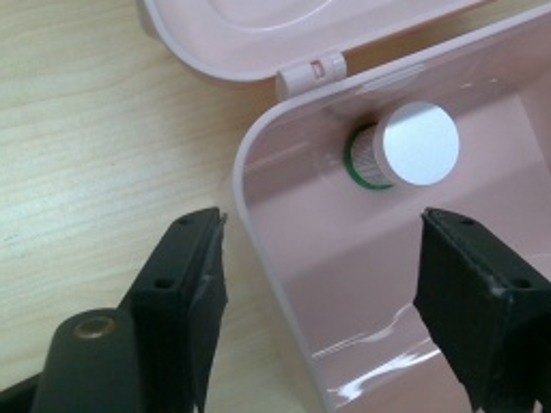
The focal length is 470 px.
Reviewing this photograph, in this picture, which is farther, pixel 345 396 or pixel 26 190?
pixel 345 396

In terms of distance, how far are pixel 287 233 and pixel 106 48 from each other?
0.455 ft

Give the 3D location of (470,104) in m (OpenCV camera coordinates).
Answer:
(0.122, -0.064, 0.291)

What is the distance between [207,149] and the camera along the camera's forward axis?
0.848ft

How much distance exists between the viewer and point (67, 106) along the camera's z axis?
0.244 metres

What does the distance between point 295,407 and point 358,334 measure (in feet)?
0.178

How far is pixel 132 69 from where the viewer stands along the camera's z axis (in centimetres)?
25.2

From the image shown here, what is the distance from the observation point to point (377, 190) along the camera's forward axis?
0.275 metres

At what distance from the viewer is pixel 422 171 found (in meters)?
0.221

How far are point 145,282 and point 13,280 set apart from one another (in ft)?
0.644

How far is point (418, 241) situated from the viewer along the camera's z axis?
280 millimetres

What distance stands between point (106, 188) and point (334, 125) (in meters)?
0.130

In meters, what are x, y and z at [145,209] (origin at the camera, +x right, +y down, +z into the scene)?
(-0.069, 0.002, 0.249)

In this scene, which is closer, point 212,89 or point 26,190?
point 26,190

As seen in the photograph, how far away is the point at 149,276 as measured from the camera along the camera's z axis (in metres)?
0.076

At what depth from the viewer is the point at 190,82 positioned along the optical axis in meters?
0.258

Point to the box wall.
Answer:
(252, 183)

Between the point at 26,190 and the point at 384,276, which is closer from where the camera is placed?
the point at 26,190

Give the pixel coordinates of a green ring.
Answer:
(362, 168)
